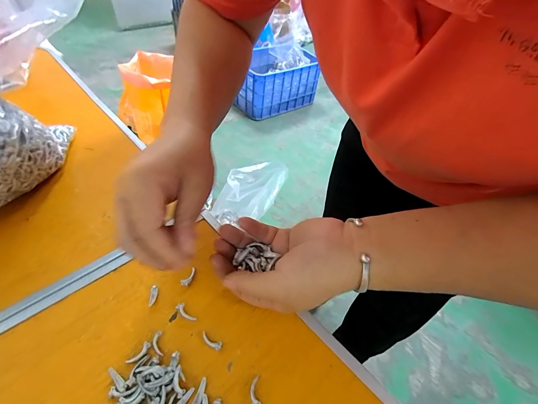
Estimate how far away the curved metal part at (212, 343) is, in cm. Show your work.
Endpoints: (202, 336), (221, 347)
Real span ≈ 1.9 cm
Span in the image = √((221 - 202)² + (347 - 336)²) = 22 px
Focal length ≈ 270 px
Depth = focal length · real span / span in the image = 270 · 1.9 / 22 = 23.3 cm
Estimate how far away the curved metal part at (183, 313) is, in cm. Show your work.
Endpoints: (179, 302), (194, 321)
Real span ≈ 2.1 cm
Span in the image = √((194 - 179)² + (321 - 302)²) = 24 px
Depth = focal length · real span / span in the image = 270 · 2.1 / 24 = 23.6 cm
